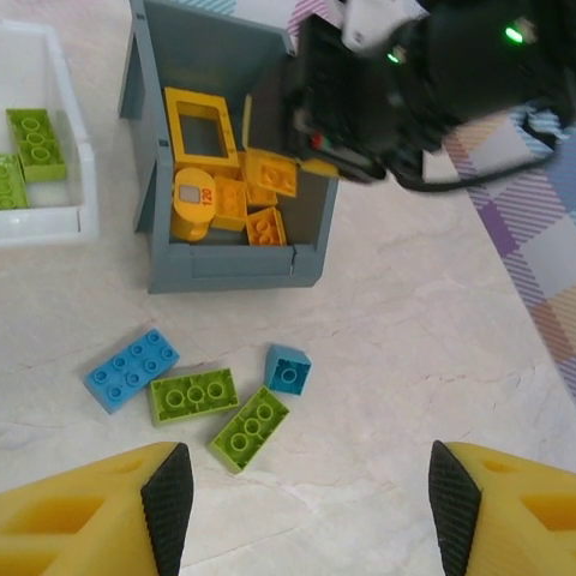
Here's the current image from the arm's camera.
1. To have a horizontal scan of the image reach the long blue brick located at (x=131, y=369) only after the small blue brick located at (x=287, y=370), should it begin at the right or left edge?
right
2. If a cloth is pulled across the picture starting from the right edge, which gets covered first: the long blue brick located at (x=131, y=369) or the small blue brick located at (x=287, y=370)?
the small blue brick
